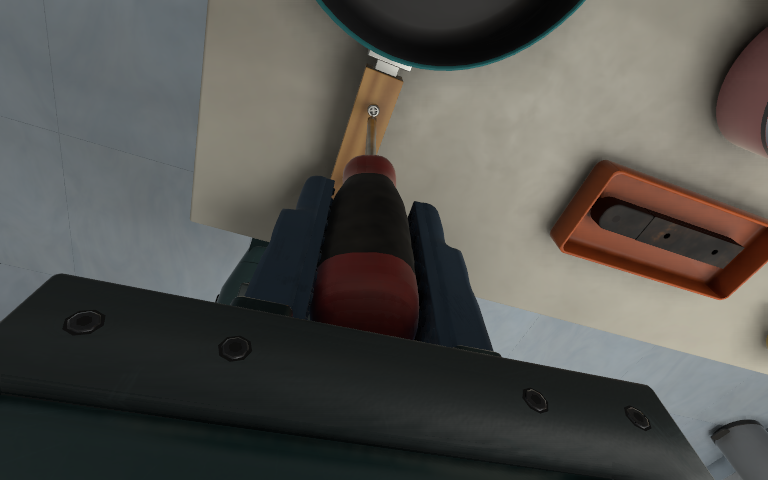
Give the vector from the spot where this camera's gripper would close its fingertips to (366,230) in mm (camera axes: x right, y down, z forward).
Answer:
(1, 9, -41)

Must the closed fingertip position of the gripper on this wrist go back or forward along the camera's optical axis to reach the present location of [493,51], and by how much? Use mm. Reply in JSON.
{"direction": "forward", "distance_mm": 114}

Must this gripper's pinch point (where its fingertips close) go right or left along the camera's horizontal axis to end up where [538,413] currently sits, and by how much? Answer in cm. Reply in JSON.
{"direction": "right", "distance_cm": 3.2}

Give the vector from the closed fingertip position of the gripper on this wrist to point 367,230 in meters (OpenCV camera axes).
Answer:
(0.001, 0.009, -0.041)

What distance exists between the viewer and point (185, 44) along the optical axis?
1.018 meters

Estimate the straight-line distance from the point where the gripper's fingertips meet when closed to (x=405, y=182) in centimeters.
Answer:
21.2

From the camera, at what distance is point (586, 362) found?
1762 mm

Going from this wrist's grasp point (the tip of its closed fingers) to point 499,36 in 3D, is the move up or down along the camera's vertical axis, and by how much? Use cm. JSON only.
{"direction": "up", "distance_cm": 13.8}

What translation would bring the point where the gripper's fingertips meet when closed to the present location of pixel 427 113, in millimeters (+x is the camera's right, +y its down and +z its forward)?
(43, -96, 171)

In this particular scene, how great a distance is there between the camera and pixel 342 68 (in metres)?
0.303

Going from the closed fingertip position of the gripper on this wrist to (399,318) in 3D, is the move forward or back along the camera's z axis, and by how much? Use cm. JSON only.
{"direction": "back", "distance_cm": 5.7}

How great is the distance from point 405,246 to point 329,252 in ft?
0.074

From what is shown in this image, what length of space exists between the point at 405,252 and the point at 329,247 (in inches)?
0.85

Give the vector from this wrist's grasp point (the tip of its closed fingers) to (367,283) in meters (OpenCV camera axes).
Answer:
(0.002, 0.022, -0.059)

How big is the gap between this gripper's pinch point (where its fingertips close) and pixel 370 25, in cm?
19.1

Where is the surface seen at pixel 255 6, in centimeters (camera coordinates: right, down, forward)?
(-9.4, -17.2, 27.9)

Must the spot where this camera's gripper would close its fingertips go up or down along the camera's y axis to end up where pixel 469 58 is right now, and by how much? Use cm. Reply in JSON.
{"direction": "up", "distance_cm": 11.7}

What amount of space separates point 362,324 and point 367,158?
0.092 metres

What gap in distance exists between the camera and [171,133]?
1148mm

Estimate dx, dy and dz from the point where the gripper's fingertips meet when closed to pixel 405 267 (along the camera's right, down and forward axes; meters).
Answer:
(0.012, 0.019, -0.051)
